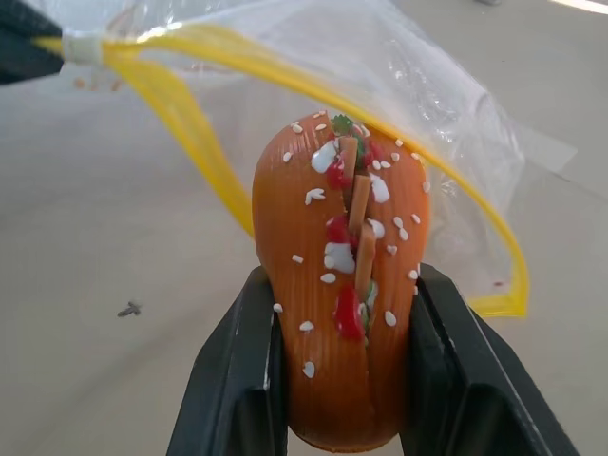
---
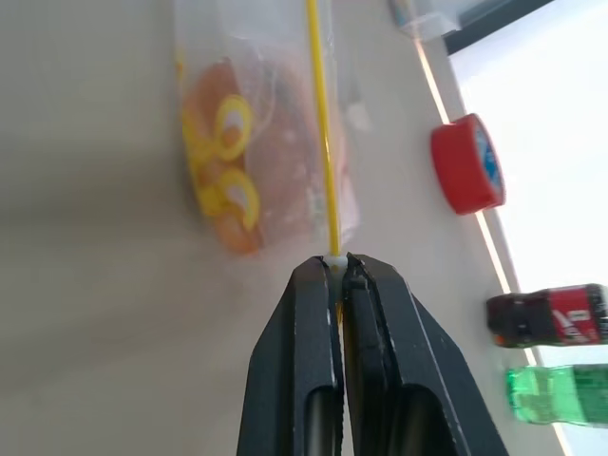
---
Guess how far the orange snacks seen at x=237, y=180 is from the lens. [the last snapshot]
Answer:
About 14 cm
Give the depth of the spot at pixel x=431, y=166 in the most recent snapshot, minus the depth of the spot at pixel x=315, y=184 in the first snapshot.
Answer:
38 cm
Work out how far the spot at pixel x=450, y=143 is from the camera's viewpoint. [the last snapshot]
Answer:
About 44 cm
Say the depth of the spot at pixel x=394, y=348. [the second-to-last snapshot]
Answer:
About 6 cm
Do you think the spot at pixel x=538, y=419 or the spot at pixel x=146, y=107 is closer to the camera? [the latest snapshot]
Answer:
The spot at pixel x=146, y=107
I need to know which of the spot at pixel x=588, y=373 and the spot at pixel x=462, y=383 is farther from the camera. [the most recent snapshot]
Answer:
The spot at pixel x=588, y=373
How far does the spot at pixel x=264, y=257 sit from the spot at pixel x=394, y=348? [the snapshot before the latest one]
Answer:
About 3 cm
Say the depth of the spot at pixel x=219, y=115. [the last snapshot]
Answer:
About 15 cm
